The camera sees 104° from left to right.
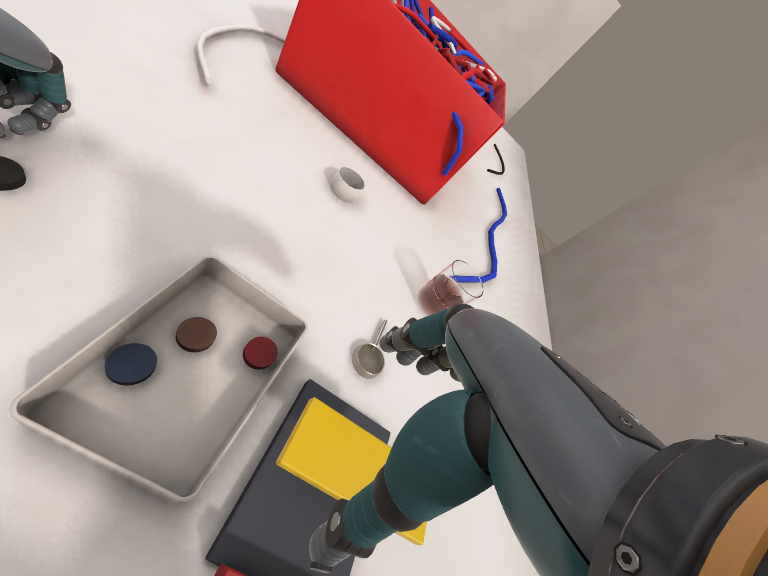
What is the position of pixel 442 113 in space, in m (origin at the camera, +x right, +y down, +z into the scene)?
(0.117, -0.349, 0.600)

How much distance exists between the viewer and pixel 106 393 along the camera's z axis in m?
0.242

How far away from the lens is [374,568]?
0.293m

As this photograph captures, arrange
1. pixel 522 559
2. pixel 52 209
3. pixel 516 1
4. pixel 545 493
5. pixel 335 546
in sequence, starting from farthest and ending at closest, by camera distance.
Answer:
pixel 516 1
pixel 522 559
pixel 52 209
pixel 335 546
pixel 545 493

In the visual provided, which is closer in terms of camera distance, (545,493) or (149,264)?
(545,493)

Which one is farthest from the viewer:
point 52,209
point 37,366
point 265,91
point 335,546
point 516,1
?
point 516,1

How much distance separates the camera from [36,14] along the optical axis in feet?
1.249

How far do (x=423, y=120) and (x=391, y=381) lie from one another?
0.520 m

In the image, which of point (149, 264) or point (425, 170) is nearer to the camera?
point (149, 264)

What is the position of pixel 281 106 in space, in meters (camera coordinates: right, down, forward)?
(-0.203, -0.360, 0.597)

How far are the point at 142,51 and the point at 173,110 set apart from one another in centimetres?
12.2

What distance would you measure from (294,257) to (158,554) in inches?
12.50

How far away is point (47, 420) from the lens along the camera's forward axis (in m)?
0.217

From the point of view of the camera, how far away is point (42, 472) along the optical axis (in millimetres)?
206

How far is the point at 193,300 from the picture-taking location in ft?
1.037

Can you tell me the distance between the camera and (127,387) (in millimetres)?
251

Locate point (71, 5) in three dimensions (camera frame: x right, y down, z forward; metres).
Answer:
(-0.436, -0.395, 0.420)

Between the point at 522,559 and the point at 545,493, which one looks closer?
the point at 545,493

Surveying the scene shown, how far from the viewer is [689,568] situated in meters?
0.043

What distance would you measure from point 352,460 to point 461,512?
0.809 ft

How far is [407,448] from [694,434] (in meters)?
2.161

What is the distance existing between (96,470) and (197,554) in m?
0.098

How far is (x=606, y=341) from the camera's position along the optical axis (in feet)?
7.115
